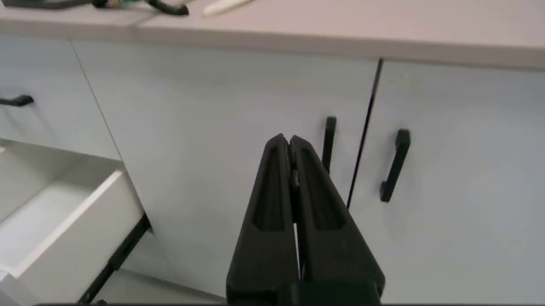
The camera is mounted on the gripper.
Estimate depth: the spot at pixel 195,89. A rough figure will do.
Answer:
14 in
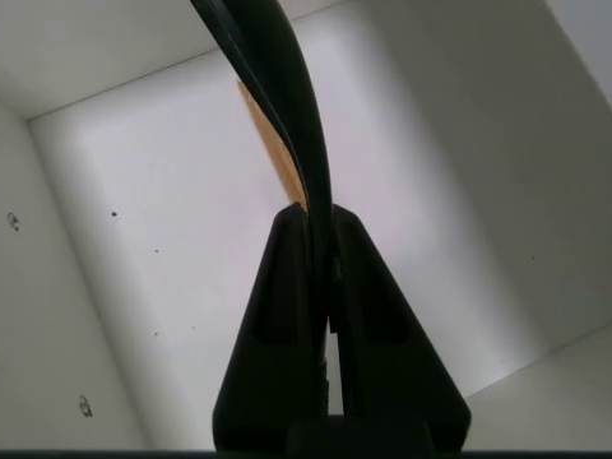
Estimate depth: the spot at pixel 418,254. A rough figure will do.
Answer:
11 in
